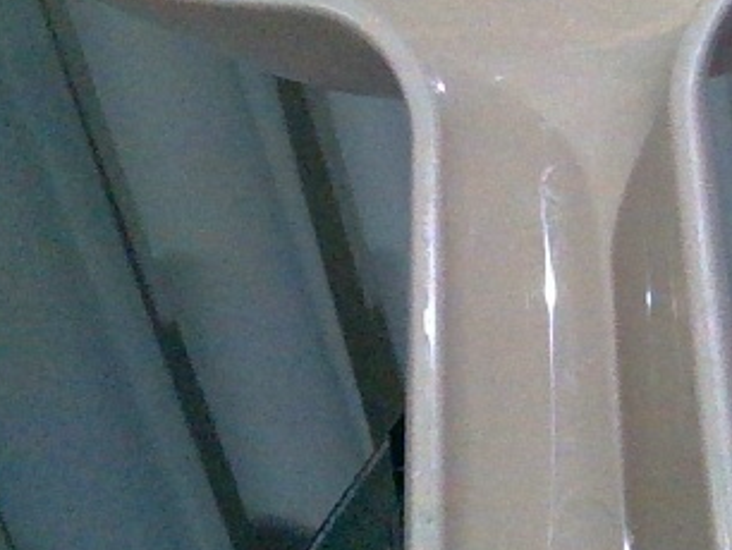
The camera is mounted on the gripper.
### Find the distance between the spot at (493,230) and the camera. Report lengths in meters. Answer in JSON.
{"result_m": 0.095}

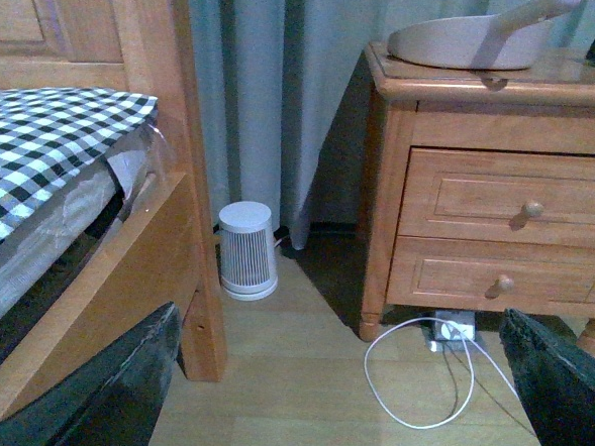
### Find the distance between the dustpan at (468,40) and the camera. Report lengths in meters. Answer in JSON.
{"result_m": 0.541}

